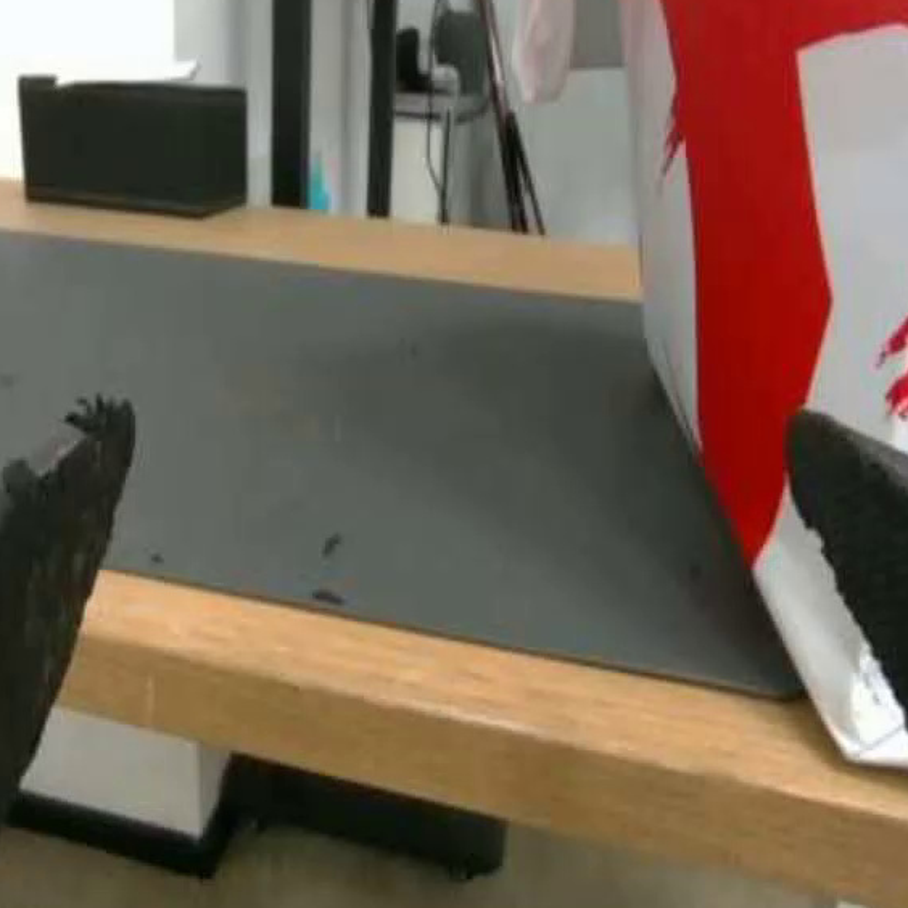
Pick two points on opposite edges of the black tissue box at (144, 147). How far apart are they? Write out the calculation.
Real span: about 22.6 cm
Edges: (21, 140), (244, 153)
Apparent span = sqrt((244 - 21)^2 + (153 - 140)^2) = 223 px
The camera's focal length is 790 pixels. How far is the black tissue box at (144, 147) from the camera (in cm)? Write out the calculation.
Distance from the camera = focal length * real span / apparent span = 790 * 22.6 / 223 = 80.1 cm
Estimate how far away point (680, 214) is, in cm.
26.9
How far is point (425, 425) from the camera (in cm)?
38.2
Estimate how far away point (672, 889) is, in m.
1.187
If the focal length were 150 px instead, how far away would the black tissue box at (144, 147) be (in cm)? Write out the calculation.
Distance from the camera = focal length * real span / apparent span = 150 * 22.6 / 223 = 15.2 cm
